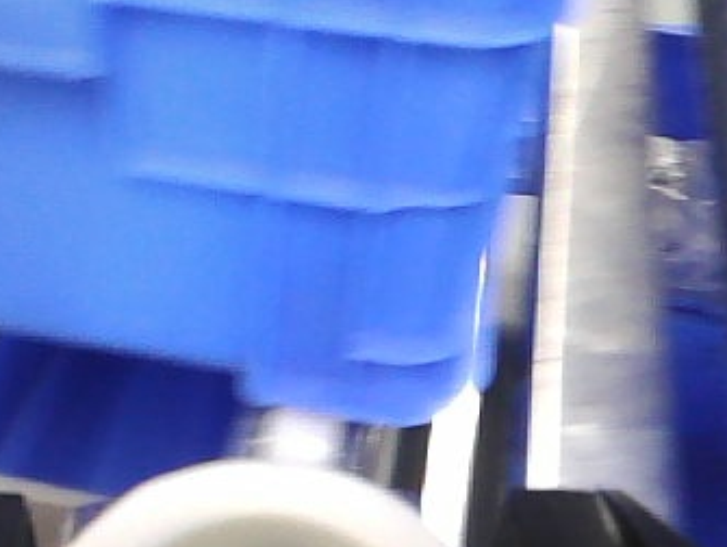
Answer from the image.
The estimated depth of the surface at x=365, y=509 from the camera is 9.6 cm.
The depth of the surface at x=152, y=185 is 28.7 cm.
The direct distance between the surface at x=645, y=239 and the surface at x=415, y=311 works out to 13.1 cm.
